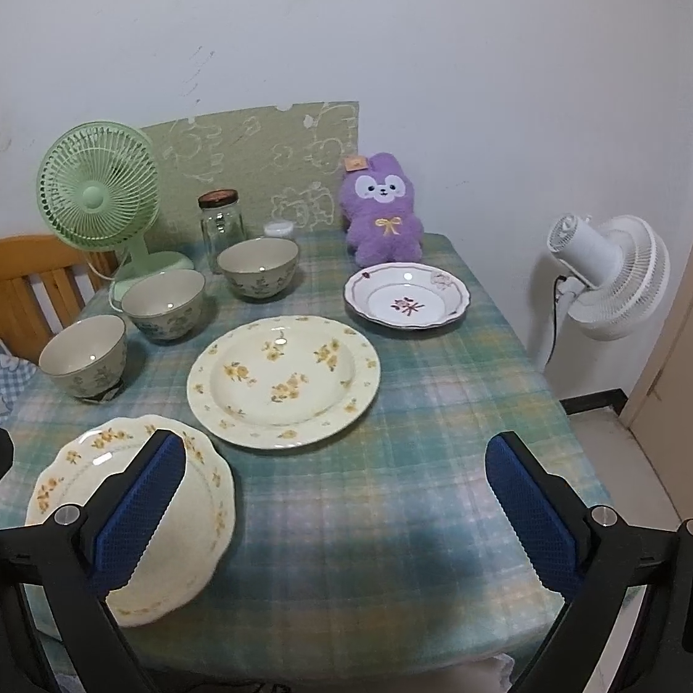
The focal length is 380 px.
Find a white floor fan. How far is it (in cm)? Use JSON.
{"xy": [613, 290], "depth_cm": 60.9}
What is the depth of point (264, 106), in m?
0.614
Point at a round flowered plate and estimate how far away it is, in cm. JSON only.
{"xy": [280, 382], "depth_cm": 42.0}
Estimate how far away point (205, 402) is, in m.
0.361
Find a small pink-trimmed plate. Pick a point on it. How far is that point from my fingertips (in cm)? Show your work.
Where the fingertips would meet: pixel (337, 432), depth ≈ 12.9 cm
Small pink-trimmed plate: pixel (397, 296), depth ≈ 55.7 cm
Ahead = object depth - fingertip depth = 55.7 - 12.9 = 42.8 cm
Right of the fingertips ≈ 9.2 cm
Down from the fingertips ≈ -8.3 cm
Straight-line distance = sqrt(ahead^2 + right^2 + down^2) = sqrt(42.8^2 + 9.2^2 + (-8.3)^2) = 44.6 cm
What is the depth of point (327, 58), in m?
0.567
